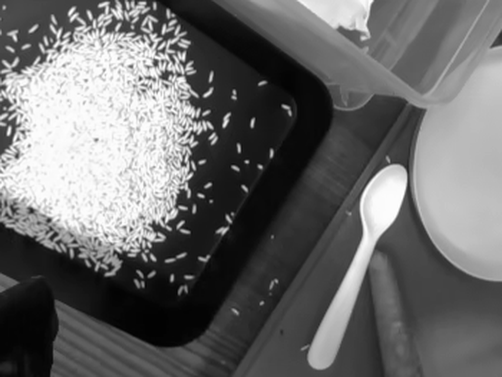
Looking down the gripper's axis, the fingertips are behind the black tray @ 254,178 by 20.5cm.
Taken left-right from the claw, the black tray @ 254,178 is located 2.0cm to the left.
